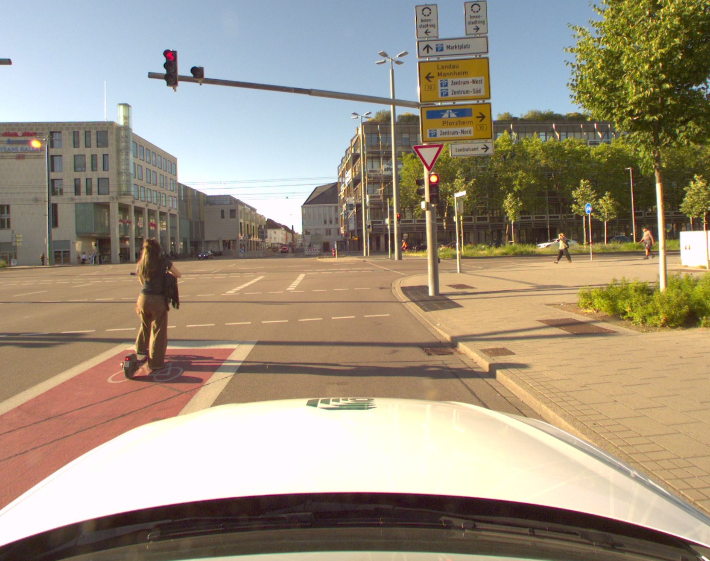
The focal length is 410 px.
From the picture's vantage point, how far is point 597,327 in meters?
6.63

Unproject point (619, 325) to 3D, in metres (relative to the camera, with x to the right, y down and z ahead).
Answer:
(4.06, 0.66, 6.69)

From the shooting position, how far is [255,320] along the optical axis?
8187mm

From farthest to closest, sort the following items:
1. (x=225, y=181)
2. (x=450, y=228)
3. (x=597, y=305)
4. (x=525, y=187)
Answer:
(x=450, y=228), (x=525, y=187), (x=225, y=181), (x=597, y=305)

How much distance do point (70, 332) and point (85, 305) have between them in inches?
150

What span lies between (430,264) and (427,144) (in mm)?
14168

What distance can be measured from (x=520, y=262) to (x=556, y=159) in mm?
45948

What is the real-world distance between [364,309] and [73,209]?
6537 cm

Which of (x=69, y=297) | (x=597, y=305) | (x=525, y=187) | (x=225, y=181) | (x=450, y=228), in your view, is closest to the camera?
(x=597, y=305)

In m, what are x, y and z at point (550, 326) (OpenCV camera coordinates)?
(3.10, 0.70, 6.86)

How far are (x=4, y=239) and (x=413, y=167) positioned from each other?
2354 inches

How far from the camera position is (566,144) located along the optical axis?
59.0 meters

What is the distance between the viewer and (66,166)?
57.8 m

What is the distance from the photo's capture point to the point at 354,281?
15.8 meters

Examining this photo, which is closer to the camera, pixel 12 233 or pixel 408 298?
pixel 408 298

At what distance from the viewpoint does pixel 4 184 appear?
5683 centimetres

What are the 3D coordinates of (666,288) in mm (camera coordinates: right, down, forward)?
(5455, 109, 7616)

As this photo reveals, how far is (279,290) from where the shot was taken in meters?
13.4

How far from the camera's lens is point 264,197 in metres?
36.1

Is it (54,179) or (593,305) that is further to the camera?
(54,179)

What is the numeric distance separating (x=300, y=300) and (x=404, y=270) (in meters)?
10.3

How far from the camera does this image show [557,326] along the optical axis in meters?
6.84

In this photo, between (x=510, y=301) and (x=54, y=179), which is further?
(x=54, y=179)
